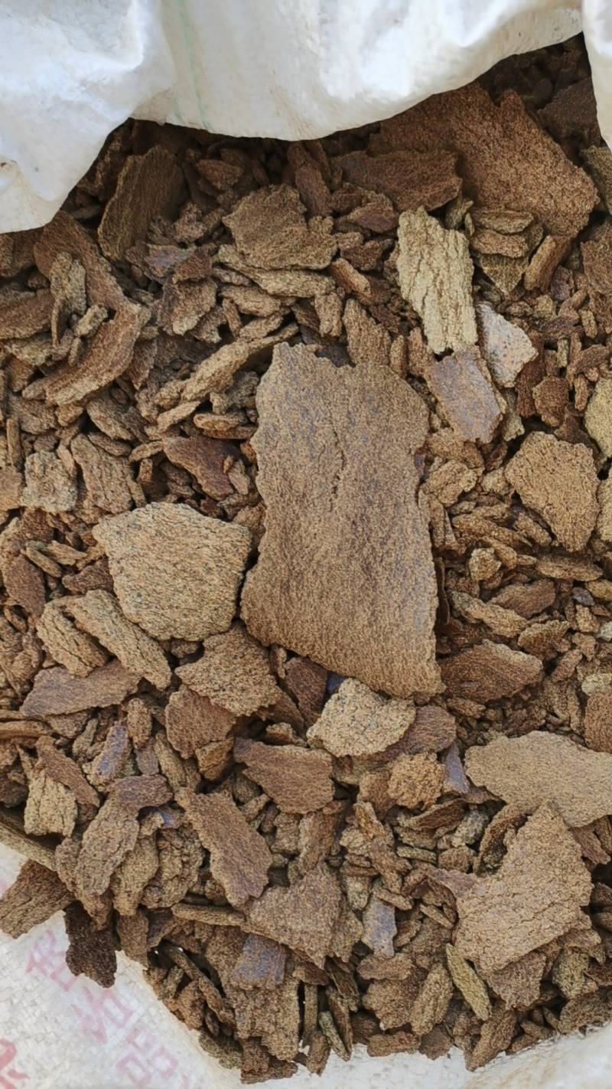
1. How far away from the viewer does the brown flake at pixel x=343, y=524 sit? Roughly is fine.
It's about 392 millimeters away.
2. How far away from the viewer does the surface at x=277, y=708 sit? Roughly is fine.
It's about 407 millimeters away.
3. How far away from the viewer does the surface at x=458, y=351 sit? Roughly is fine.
It's about 387 millimeters away.
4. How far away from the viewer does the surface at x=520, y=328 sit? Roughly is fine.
It's about 389 millimeters away.
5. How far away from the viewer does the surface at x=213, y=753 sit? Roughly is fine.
It's about 401 millimeters away.
